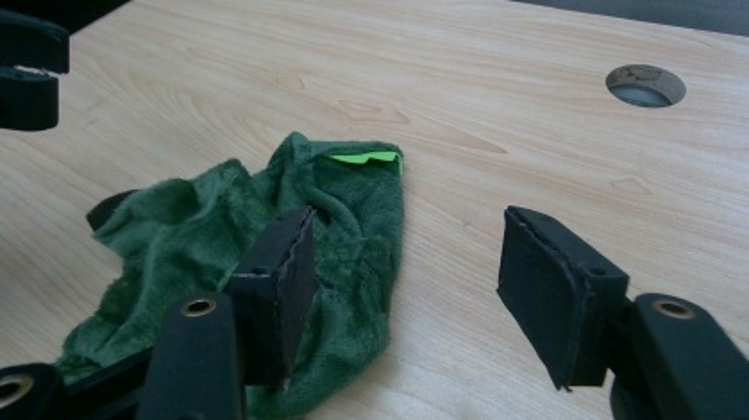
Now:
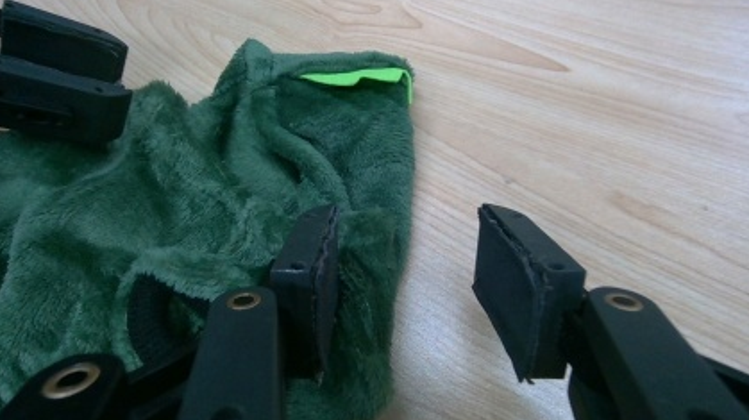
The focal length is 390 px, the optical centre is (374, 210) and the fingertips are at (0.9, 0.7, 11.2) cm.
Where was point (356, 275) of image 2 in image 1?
[368, 275]
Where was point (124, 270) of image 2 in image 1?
[217, 278]
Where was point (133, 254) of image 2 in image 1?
[221, 268]
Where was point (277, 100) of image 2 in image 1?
[314, 172]
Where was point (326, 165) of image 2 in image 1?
[347, 211]
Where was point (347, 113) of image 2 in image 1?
[360, 180]
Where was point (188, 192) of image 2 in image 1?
[256, 230]
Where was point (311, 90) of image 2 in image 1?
[337, 165]
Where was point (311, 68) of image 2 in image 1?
[337, 151]
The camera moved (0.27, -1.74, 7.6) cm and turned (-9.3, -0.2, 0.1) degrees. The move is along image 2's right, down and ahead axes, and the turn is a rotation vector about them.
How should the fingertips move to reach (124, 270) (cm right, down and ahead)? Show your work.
Match in image 1: (217, 278)
Lens distortion: small
With the camera's turn undone = (217, 278) rotated by (9.3, 0.2, -0.1) degrees = (221, 214)
Shift in x = 221 - 124 = 97 px
Pixels from centre = 221 - 374 = -153 px
Depth = (focal length * move right - pixels from centre * move ahead) / shift = (390 * 0.27 - (-153) * 7.6) / 97 = (105.3 - (-1162.8)) / 97 = 1268.1 / 97 = 13.1 cm
Right of the camera = (x - centre x) * depth / focal length = (124 - 374) * 13.1 / 390 = -8.4 cm
Down from the camera = (y - centre y) * depth / focal length = (270 - 210) * 13.1 / 390 = 2.0 cm
Offset = (right, down, depth) - fingertips = (-8.4, 2.0, 13.1) - (0.9, 0.7, 11.2) = (-9.3, 1.3, 1.9) cm
Between the fingers? no
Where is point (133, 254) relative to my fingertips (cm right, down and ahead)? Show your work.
Match in image 1: (221, 268)
Lens distortion: small
With the camera's turn undone = (221, 268) rotated by (9.3, 0.2, -0.1) degrees = (224, 205)
Shift in x = 224 - 133 = 91 px
Pixels from centre = 224 - 374 = -150 px
Depth = (focal length * move right - pixels from centre * move ahead) / shift = (390 * 0.27 - (-150) * 7.6) / 91 = (105.3 - (-1140)) / 91 = 1245.3 / 91 = 13.7 cm
Right of the camera = (x - centre x) * depth / focal length = (133 - 374) * 13.7 / 390 = -8.5 cm
Down from the camera = (y - centre y) * depth / focal length = (254 - 210) * 13.7 / 390 = 1.5 cm
Offset = (right, down, depth) - fingertips = (-8.5, 1.5, 13.7) - (0.9, 0.7, 11.2) = (-9.4, 0.8, 2.5) cm
Between the fingers? no
